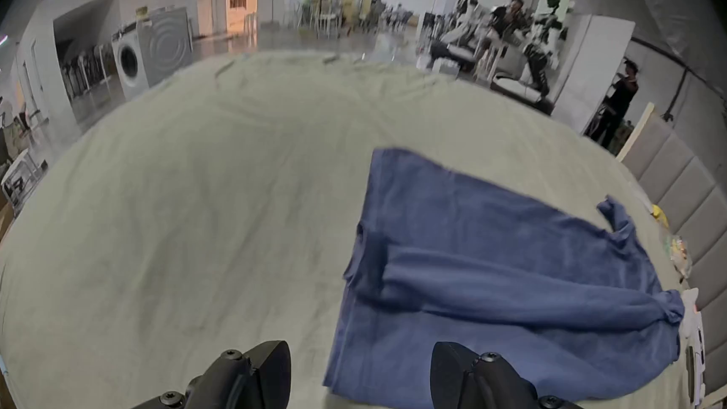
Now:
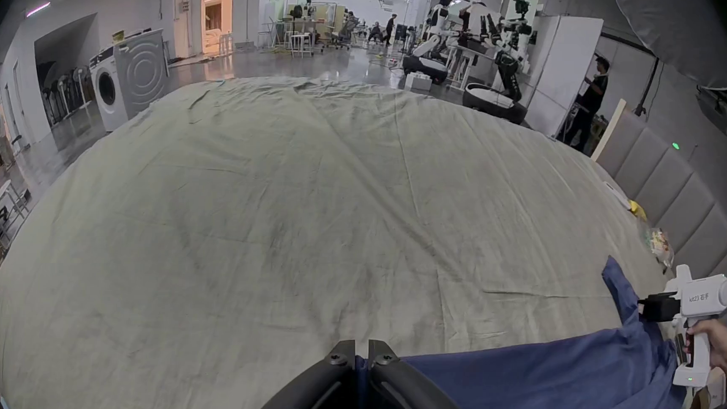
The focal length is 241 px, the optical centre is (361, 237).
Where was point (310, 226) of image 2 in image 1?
[336, 183]
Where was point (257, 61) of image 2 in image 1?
[282, 40]
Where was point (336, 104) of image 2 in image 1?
[365, 77]
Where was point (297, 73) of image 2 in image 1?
[324, 50]
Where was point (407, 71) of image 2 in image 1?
[434, 57]
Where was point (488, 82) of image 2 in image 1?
[517, 74]
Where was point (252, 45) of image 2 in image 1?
[277, 25]
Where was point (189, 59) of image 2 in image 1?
[213, 36]
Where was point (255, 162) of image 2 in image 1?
[281, 122]
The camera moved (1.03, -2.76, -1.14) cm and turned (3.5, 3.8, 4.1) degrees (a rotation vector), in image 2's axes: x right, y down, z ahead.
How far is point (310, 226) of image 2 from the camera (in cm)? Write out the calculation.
Match in image 1: (336, 183)
Lens distortion: small
With the camera's turn undone = (336, 183) rotated by (-3.5, -3.8, -4.1) degrees = (317, 200)
Parallax in y = 200 - 226 = -26 px
Pixels from centre = 200 - 237 = -37 px
Depth = (focal length * move down - pixels from centre * move ahead) / parallax = (241 * (-2.76) - (-37) * (-1.14)) / (-26) = (-665.16 - 42.18) / (-26) = -707.34 / (-26) = 27.2 cm
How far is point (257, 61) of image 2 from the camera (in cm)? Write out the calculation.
Match in image 1: (282, 40)
Lens distortion: too large to triangulate
Depth by eye ≈ 351.7 cm
